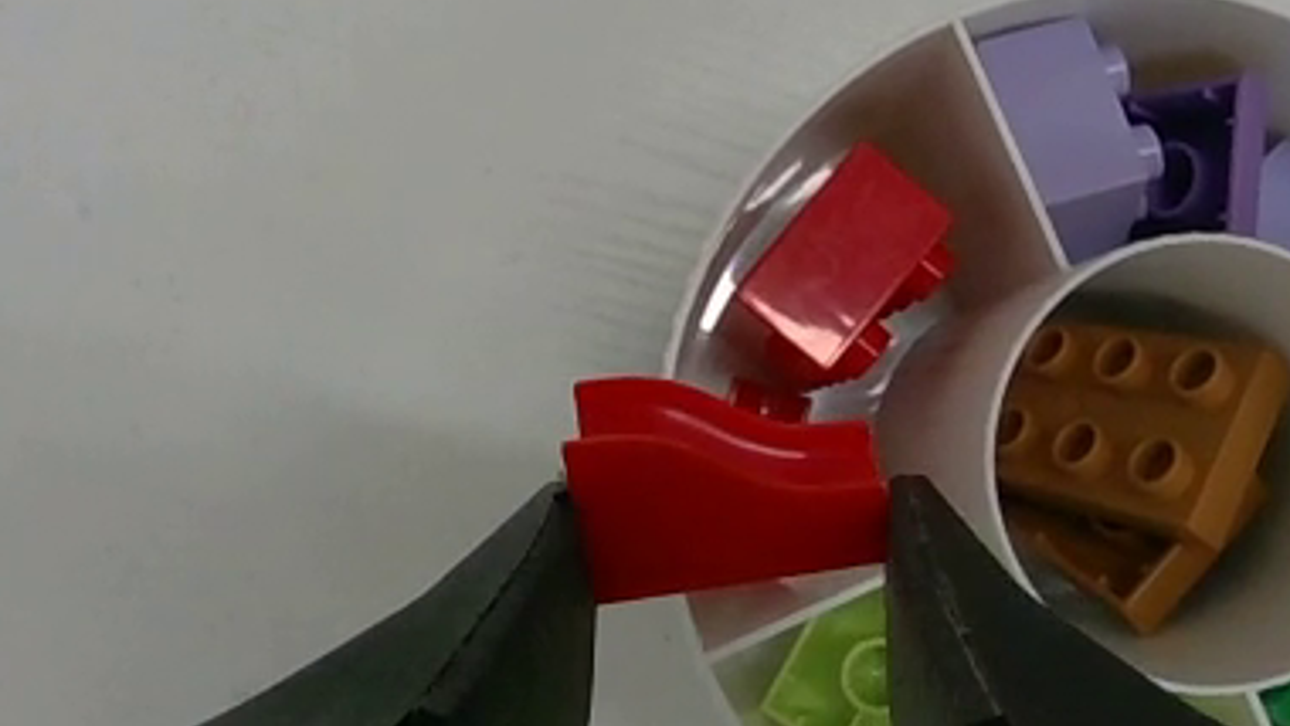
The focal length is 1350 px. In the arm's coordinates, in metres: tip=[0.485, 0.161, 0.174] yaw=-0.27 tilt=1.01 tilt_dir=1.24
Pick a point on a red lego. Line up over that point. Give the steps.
Red lego: at (724, 490)
Spot straight below the gripper: (744, 508)
Offset right in the image: about -0.003 m
Offset up in the image: about 0.002 m
Image right, in the arm's axes = (cos(yaw), sin(yaw)) = (cos(-0.27), sin(-0.27)) = (0.964, -0.267)
Image up, in the arm's axes = (-sin(yaw), cos(yaw)) = (0.267, 0.964)
Move = offset right * image right + offset up * image up = -0.003 * (0.964, -0.267) + 0.002 * (0.267, 0.964) = (-0.002, 0.003) m
New position = tip + move = (0.485, 0.161) + (-0.002, 0.003) = (0.483, 0.164) m
Length of the move = sqrt((-0.002)^2 + 0.003^2) = 0.004 m
Lined up before moving (within 0.02 m)? 0.004 < 0.02, so yes
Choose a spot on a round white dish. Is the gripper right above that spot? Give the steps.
Round white dish: at (1233, 22)
Spot straight below the gripper: (744, 508)
Offset right in the image: about 0.082 m
Offset up in the image: about 0.077 m
Image right, in the arm's axes = (cos(yaw), sin(yaw)) = (cos(-0.27), sin(-0.27)) = (0.964, -0.267)
Image up, in the arm's axes = (-sin(yaw), cos(yaw)) = (0.267, 0.964)
Move = offset right * image right + offset up * image up = 0.082 * (0.964, -0.267) + 0.077 * (0.267, 0.964) = (0.100, 0.052) m
New position = tip + move = (0.485, 0.161) + (0.100, 0.052) = (0.585, 0.213) m
Length of the move = sqrt(0.100^2 + 0.052^2) = 0.113 m
Lined up (within 0.02 m)? 0.113 >= 0.02, so no
